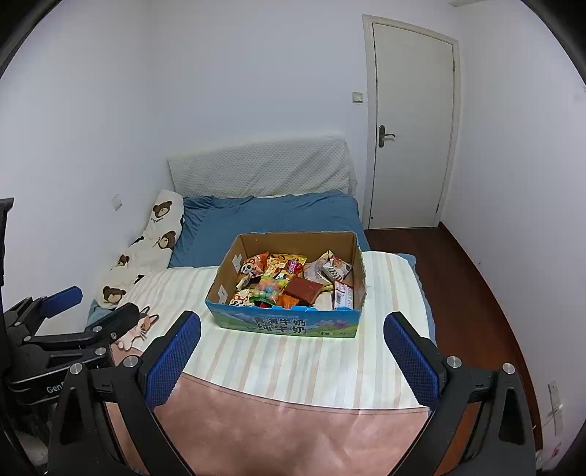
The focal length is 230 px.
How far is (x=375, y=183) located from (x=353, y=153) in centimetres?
36.2

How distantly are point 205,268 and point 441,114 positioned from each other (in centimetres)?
216.7

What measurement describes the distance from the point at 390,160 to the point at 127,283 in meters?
2.191

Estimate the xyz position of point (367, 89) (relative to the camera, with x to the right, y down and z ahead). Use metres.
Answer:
(0.597, -1.270, 1.382)

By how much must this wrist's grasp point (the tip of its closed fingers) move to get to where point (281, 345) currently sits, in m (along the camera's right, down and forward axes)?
(-0.026, 0.181, 0.355)

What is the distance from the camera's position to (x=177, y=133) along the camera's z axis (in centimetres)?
159.7

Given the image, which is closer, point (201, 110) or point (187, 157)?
point (201, 110)

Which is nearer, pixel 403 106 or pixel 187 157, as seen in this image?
pixel 403 106

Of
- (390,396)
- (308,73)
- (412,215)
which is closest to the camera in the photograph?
(390,396)

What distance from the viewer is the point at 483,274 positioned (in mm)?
1438

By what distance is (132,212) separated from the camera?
51.28 inches

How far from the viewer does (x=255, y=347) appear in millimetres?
484

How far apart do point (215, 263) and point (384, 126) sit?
166.6 cm

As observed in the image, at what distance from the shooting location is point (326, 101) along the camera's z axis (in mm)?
1480

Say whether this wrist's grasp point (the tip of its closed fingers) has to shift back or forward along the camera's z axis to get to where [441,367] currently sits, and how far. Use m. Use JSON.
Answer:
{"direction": "back", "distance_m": 0.066}

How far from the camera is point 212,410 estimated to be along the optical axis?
1.221ft

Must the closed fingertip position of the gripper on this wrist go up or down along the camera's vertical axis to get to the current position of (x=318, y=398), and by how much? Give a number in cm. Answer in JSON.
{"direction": "down", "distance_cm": 26.1}

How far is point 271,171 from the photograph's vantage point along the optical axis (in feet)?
5.856

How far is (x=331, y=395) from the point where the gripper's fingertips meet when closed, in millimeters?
367

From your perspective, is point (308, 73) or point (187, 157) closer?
point (308, 73)

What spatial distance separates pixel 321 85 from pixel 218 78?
82.3 cm

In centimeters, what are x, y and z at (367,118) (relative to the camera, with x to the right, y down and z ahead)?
(61.4, -107.8, 153.9)

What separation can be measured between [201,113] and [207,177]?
0.578 metres

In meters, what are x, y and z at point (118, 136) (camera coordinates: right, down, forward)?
(-1.205, -0.786, 1.056)

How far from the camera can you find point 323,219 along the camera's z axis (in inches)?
58.98

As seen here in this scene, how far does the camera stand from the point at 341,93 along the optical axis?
1.428 m

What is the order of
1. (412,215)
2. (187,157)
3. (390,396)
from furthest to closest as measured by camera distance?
1. (412,215)
2. (187,157)
3. (390,396)
